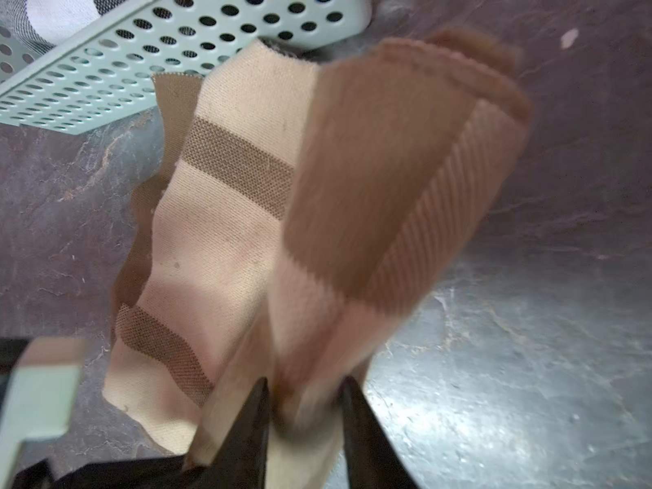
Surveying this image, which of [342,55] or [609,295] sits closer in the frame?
[609,295]

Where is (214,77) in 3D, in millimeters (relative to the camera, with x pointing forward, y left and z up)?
(167, 71, 99)

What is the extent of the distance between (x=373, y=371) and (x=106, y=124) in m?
0.323

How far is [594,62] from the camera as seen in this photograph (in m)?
0.129

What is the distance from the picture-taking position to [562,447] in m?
0.140

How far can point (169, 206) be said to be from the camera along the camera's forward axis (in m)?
0.199

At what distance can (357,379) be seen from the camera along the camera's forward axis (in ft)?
0.328

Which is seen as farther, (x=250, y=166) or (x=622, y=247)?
(x=250, y=166)

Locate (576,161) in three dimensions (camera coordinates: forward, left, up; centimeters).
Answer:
(13.3, -11.2, 3.5)

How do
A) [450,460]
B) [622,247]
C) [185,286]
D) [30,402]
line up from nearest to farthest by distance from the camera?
[30,402] < [622,247] < [450,460] < [185,286]

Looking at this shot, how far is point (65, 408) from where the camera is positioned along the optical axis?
0.105 metres

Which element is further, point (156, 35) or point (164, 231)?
point (164, 231)

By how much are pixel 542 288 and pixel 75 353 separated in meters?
0.214

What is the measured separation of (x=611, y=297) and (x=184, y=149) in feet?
0.805

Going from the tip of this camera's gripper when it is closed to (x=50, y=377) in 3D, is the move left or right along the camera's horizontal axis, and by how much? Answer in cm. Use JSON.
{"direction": "left", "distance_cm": 10.3}

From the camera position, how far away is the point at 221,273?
0.625 feet

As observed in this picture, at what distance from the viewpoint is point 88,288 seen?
281 mm

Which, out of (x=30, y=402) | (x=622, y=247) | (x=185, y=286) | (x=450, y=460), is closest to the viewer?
(x=30, y=402)

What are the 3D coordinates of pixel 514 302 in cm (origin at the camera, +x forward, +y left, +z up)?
(14.4, -9.2, -2.6)

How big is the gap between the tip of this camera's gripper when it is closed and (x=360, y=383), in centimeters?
2.4

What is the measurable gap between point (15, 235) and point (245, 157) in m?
0.414

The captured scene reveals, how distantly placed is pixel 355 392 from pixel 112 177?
0.989ft

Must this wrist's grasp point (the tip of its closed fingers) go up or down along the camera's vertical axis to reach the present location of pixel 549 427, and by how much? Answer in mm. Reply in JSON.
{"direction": "down", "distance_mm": 31}

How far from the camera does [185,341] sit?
7.86 inches

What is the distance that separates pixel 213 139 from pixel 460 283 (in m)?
0.170

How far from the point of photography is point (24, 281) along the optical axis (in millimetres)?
337

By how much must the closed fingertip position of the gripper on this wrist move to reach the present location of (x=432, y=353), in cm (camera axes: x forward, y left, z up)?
(6.2, -6.6, -0.6)
